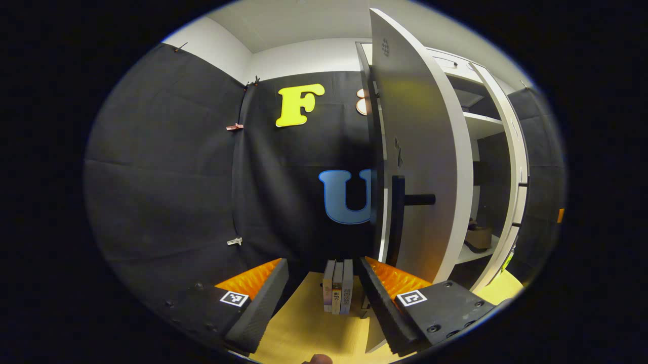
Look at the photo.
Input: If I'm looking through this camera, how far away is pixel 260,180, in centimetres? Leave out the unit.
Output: 86
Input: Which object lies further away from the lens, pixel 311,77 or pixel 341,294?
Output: pixel 311,77
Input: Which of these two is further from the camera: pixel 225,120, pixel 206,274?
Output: pixel 225,120
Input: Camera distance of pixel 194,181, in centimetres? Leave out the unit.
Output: 55
